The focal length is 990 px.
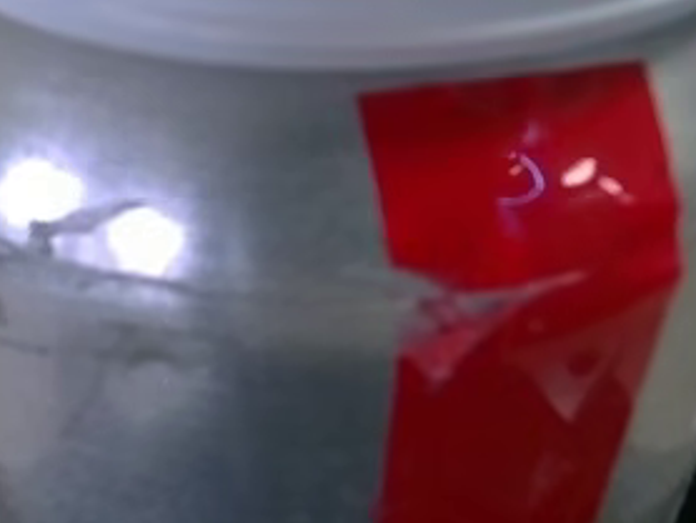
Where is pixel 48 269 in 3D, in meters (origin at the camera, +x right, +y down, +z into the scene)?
(-0.018, 0.000, 0.057)

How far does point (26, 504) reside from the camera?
0.231 feet

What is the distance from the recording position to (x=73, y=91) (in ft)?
0.184

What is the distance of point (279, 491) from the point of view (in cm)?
6.3

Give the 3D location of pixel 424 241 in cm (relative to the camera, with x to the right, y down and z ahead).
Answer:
(0.4, -0.1, 5.6)

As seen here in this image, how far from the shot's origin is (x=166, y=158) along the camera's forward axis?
55mm

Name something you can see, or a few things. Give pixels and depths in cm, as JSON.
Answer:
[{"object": "bottle", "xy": [334, 276], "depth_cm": 5.5}]

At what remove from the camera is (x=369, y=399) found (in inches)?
2.30

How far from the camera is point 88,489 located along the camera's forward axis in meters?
0.065

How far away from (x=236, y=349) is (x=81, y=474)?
1.7 centimetres

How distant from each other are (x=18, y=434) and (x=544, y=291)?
3.6 cm

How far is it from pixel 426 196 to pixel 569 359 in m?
0.013

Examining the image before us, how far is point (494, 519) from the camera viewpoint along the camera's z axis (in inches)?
2.60

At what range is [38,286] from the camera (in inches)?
2.24
